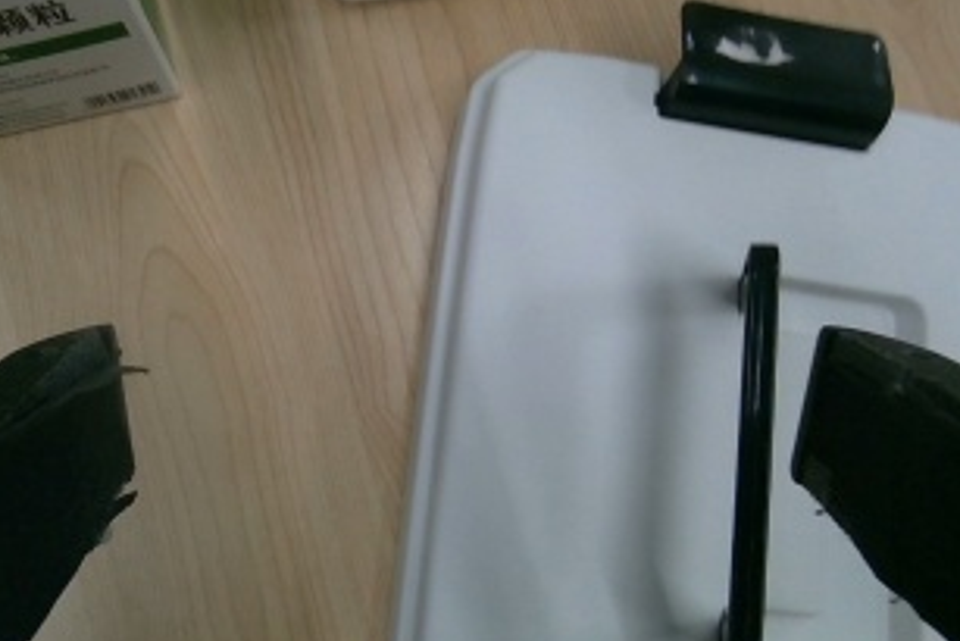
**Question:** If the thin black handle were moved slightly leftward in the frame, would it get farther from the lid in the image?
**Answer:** no

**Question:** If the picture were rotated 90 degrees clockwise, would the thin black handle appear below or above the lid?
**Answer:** below

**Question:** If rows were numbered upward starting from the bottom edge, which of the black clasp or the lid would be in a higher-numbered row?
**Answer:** the black clasp

